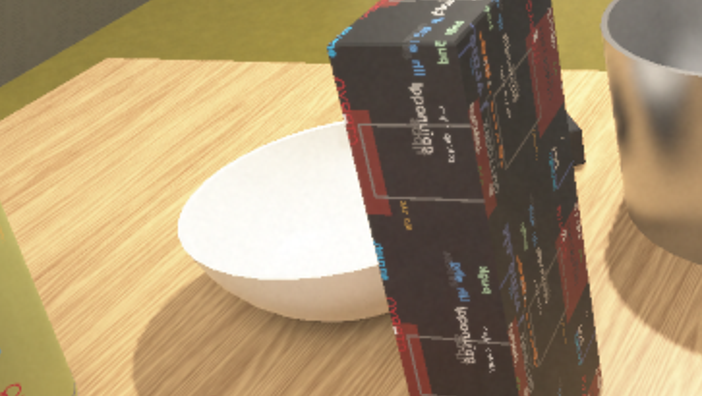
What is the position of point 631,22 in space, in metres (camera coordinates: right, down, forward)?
(0.140, -0.088, 0.544)

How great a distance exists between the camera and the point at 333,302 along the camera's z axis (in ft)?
1.525

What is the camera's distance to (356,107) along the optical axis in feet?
1.026

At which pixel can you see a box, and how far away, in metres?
(476, 226), 0.316 metres

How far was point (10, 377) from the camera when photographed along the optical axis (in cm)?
45.5

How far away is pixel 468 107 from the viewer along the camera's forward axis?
298 millimetres

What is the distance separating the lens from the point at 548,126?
1.173ft

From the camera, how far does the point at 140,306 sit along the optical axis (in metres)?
0.562

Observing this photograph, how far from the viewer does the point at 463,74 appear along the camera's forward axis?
0.963ft

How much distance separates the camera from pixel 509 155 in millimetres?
327

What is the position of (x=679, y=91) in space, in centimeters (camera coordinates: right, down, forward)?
(13.5, -4.4, 44.6)
